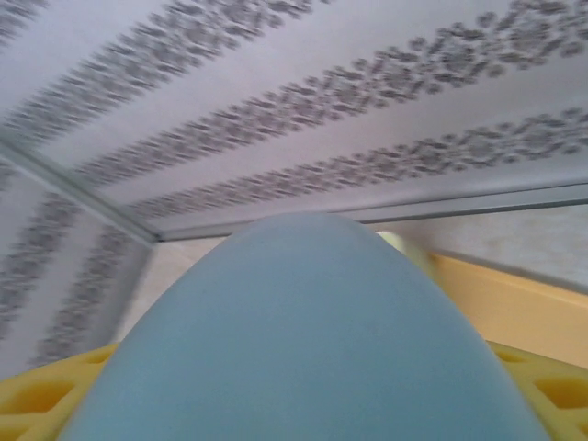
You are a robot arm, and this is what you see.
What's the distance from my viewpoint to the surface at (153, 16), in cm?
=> 38.7 cm
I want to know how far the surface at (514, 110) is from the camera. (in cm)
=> 37.9 cm
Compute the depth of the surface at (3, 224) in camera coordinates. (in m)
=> 0.667 m
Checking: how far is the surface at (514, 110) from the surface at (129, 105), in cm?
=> 49.7 cm
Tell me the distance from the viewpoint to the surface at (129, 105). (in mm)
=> 521 mm
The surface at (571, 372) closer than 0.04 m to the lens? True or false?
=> false
